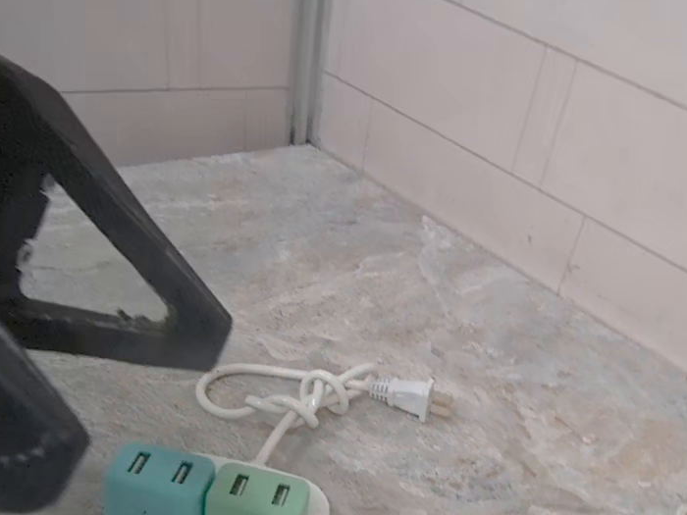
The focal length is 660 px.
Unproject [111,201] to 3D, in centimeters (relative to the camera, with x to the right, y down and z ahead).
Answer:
(-5.3, -1.0, 18.2)

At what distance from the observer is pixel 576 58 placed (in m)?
0.650

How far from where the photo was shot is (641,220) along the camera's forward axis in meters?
0.619

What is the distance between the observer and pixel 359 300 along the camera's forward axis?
1.938 feet

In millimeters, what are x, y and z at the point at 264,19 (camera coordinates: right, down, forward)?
(-76, -243, 866)

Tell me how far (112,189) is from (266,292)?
1.317 ft

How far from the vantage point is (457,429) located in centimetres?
45.9

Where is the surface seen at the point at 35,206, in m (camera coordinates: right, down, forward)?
(-0.075, -0.009, 0.197)

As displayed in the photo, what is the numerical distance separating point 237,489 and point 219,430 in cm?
14.4

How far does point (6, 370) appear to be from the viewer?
0.352 ft

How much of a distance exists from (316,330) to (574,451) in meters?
0.221

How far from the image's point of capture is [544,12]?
2.199 feet

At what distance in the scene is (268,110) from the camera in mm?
911

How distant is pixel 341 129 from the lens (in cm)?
91.0

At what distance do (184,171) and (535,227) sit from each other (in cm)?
36.5

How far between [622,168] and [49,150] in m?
0.561

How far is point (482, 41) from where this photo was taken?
0.730m
